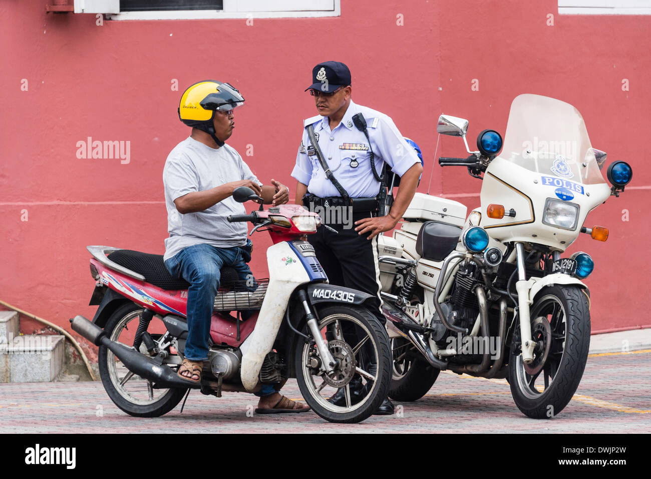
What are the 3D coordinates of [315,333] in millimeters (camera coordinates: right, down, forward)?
(-58, 532, 10146)

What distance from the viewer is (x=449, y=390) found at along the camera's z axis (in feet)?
45.7

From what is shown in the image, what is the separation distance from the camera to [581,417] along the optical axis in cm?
1083

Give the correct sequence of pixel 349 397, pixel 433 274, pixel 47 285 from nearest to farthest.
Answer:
pixel 349 397, pixel 433 274, pixel 47 285

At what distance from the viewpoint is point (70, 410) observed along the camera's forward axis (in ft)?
40.6

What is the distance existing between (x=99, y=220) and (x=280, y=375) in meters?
6.43

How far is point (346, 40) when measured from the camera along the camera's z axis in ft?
57.1

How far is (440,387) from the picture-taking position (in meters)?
14.3

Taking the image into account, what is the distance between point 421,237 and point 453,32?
5.57 metres

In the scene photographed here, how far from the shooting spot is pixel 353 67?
17480mm

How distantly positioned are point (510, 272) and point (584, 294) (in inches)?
35.5

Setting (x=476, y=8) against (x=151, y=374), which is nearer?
(x=151, y=374)

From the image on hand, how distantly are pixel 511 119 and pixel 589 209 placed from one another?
112 centimetres

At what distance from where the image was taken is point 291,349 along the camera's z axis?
34.6 feet

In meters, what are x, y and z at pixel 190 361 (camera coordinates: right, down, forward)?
(-0.81, 0.73, 10.73)

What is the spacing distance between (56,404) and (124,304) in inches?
68.4

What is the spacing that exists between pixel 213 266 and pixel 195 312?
11.7 inches

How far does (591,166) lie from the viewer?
11343mm

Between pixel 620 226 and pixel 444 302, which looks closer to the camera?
pixel 444 302

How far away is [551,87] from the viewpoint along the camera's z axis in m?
18.2

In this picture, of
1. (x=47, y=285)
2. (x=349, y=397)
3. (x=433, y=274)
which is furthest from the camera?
(x=47, y=285)

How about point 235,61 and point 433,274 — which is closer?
point 433,274

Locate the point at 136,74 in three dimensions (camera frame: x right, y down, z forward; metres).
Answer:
(-1.81, -1.58, 17.06)
